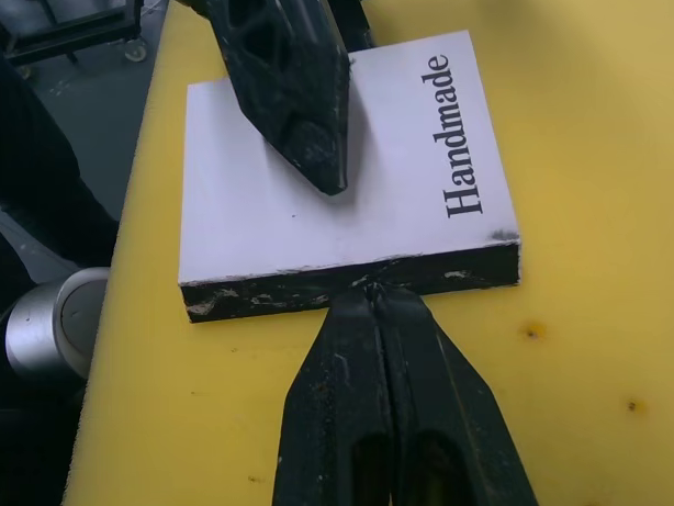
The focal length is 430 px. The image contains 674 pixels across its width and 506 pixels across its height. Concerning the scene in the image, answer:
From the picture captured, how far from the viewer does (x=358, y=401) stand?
6.1cm

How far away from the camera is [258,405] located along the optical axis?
10.0cm

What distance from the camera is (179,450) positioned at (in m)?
0.099

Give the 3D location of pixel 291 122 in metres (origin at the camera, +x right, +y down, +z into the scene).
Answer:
(-0.010, -0.030, 0.097)

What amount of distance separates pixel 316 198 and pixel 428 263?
0.033m

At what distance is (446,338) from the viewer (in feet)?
0.250

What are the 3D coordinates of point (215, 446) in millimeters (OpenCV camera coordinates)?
(-28, 45, 98)

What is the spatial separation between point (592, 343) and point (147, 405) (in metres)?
0.107

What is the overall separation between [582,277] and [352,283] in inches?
2.19

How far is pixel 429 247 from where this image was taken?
100 mm

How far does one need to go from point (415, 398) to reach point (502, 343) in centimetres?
4.6

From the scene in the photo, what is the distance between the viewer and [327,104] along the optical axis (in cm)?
9.5

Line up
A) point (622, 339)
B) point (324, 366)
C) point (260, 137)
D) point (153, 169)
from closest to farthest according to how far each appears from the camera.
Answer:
1. point (324, 366)
2. point (622, 339)
3. point (260, 137)
4. point (153, 169)

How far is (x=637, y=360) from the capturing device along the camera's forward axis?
3.64 inches

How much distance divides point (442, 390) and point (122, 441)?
0.082 metres

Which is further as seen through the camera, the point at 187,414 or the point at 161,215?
the point at 161,215

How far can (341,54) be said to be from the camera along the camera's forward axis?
3.79 inches

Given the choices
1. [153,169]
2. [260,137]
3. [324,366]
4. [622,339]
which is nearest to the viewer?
[324,366]

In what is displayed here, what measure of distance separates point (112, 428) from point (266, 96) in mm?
88

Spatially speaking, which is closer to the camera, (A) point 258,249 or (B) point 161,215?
(A) point 258,249

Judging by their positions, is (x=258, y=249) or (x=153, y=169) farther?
(x=153, y=169)

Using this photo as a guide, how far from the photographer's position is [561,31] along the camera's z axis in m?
0.141

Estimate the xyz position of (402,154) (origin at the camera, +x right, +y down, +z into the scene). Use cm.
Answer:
(1.7, -2.5, 11.0)
